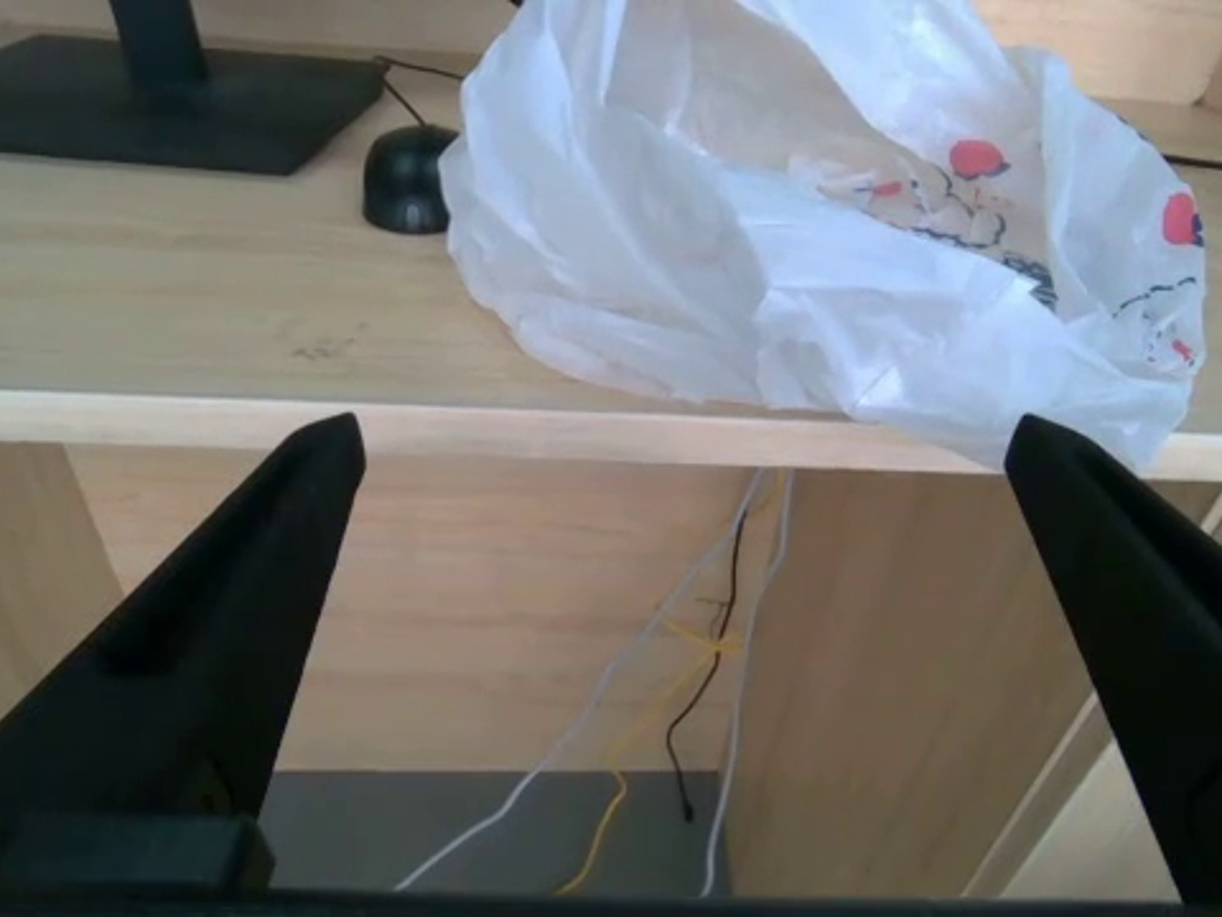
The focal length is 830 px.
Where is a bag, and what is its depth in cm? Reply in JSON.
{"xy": [696, 268], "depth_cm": 23.3}
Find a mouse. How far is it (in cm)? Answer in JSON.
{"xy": [403, 205], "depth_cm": 36.3}
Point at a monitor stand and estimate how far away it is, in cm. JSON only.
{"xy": [154, 103], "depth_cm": 46.4}
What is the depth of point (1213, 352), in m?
0.316
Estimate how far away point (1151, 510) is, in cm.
10.6
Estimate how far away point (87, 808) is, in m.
0.067
